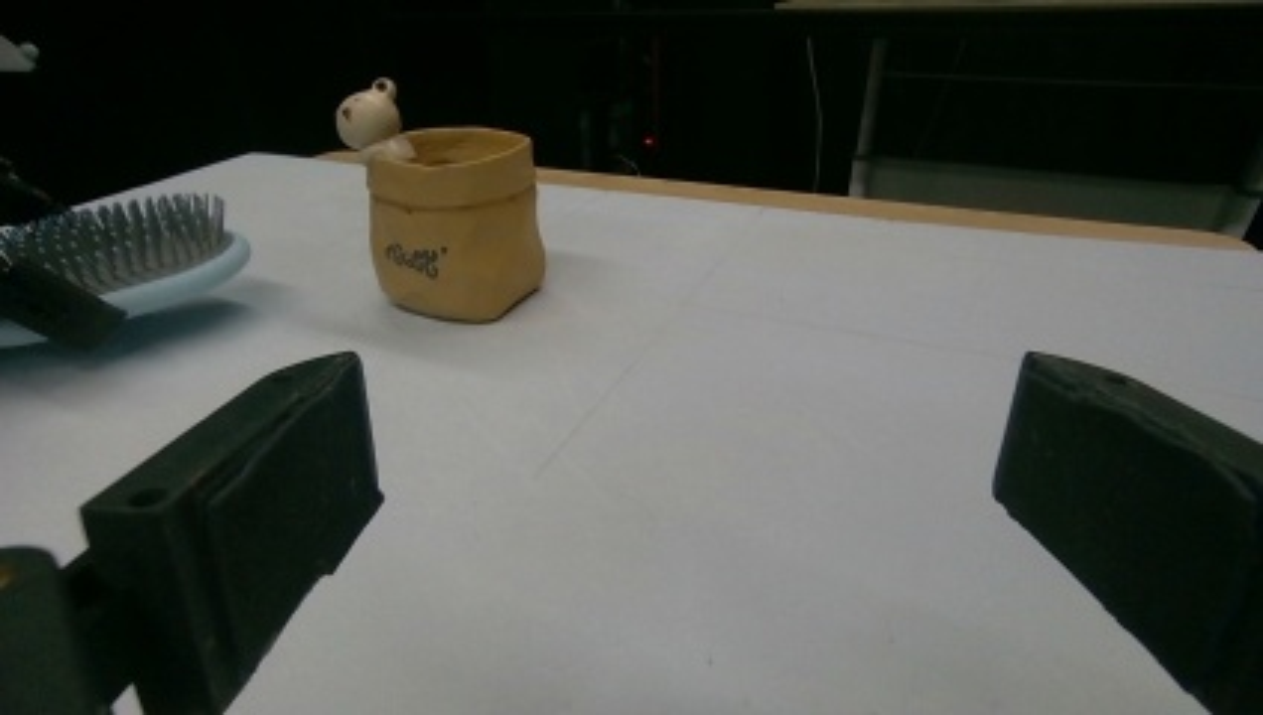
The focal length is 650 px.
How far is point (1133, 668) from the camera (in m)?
0.151
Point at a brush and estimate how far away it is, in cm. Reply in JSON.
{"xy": [108, 260], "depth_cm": 30.8}
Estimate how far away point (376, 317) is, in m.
0.321
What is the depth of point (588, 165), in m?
1.841
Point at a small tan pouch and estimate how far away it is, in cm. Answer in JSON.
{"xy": [454, 224], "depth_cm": 28.4}
